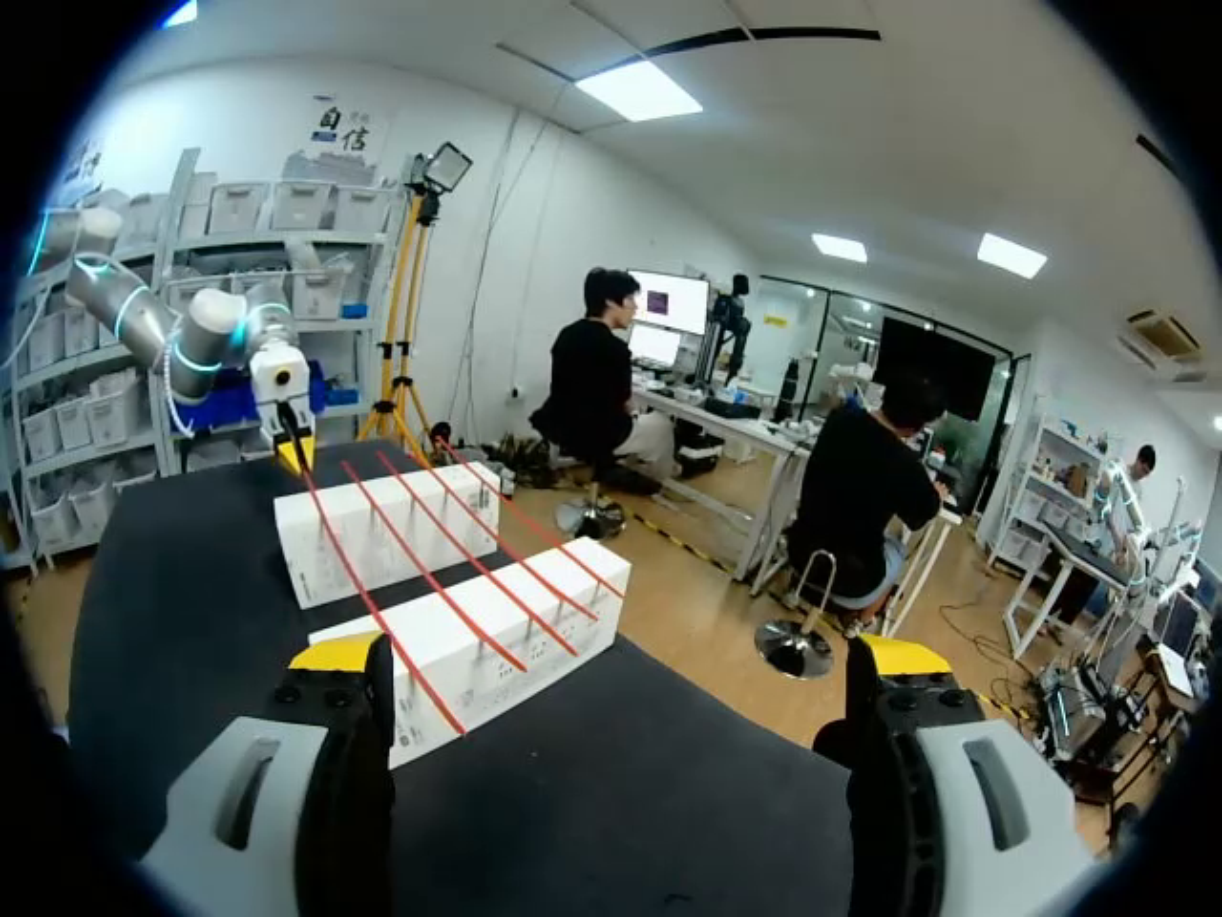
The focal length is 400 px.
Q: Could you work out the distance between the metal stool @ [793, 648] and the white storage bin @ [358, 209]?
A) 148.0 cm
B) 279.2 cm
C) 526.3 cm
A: B
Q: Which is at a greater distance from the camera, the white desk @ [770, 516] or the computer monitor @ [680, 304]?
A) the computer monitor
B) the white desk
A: A
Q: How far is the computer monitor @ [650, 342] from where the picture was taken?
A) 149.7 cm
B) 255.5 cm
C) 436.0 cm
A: B
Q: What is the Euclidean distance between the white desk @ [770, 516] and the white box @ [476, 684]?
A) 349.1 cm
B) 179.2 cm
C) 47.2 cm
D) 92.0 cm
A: B
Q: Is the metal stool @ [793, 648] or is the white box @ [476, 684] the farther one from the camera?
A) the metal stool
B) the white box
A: A
